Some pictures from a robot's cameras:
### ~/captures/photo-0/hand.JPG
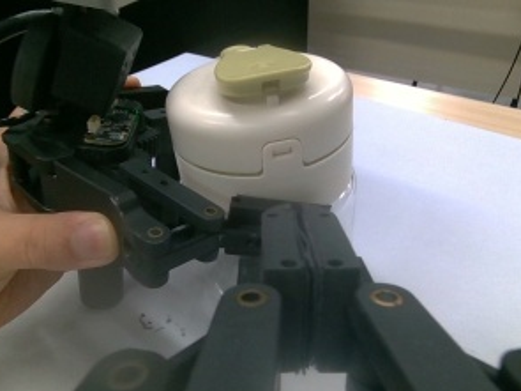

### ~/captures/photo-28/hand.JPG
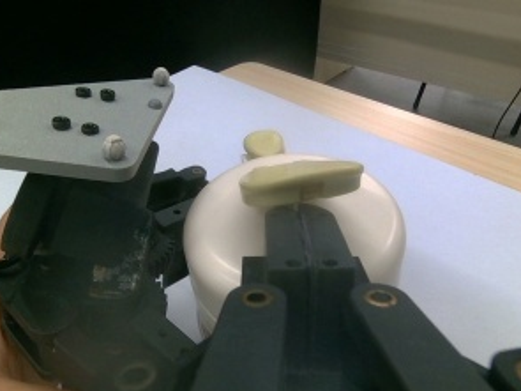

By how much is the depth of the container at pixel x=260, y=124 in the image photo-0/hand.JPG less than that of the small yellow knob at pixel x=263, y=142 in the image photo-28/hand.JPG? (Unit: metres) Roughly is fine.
0.04 metres.
